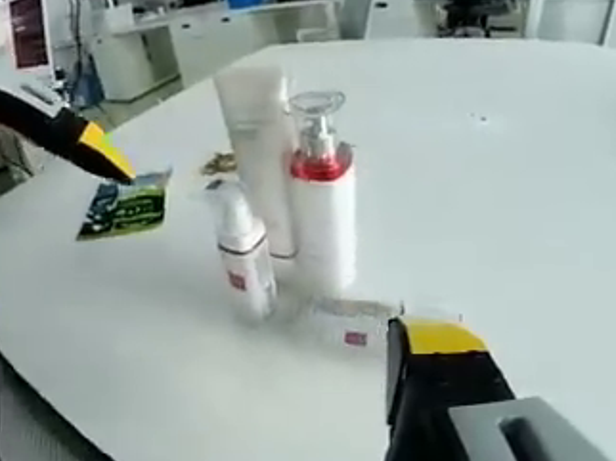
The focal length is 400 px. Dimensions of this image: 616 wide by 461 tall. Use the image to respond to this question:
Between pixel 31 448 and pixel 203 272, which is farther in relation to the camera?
pixel 203 272

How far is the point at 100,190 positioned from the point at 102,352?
0.324 meters

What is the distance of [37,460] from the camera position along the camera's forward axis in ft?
0.697

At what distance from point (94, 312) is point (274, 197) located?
20.5 centimetres

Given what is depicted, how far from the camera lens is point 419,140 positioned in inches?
21.63

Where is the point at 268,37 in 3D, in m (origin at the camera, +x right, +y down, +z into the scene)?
(-0.245, -1.421, 2.747)

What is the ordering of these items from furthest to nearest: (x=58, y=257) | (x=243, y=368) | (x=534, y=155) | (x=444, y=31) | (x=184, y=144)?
(x=444, y=31) → (x=184, y=144) → (x=534, y=155) → (x=58, y=257) → (x=243, y=368)

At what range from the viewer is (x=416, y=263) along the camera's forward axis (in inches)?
14.22

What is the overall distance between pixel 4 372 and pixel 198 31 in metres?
3.001

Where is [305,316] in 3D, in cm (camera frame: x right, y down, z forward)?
(0.0, 6.4, 29.7)

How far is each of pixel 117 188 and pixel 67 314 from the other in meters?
0.254

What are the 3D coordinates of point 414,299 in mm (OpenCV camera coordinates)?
(90, 59, 328)

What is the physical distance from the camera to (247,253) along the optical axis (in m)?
0.273

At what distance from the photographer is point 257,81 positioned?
261mm

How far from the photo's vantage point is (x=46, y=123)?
0.210 metres

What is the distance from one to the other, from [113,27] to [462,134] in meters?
3.698

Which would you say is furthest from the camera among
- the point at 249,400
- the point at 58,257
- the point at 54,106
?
the point at 58,257

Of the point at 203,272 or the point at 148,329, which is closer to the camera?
the point at 148,329

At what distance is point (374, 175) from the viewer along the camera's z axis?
0.492 meters

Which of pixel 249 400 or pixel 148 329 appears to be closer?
pixel 249 400

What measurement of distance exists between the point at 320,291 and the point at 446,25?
148.09 inches

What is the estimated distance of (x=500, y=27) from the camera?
3.058m

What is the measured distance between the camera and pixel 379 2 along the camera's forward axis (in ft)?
7.001
